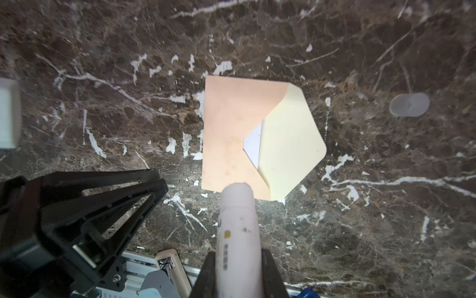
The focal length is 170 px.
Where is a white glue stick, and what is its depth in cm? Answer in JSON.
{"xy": [238, 244], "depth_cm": 8.1}
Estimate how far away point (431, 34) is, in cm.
19.6
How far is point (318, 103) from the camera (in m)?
0.226
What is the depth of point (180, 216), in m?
0.285
